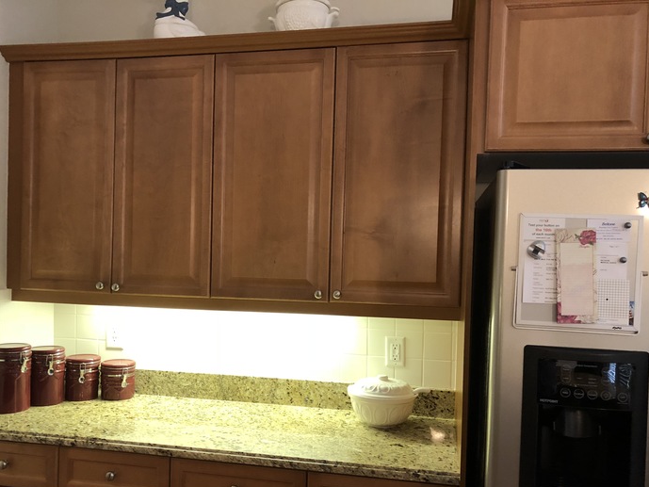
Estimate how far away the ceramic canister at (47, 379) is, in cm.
242.0
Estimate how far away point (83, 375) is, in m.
2.442
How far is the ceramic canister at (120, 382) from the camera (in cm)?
253.6
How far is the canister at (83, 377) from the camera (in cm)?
251.4
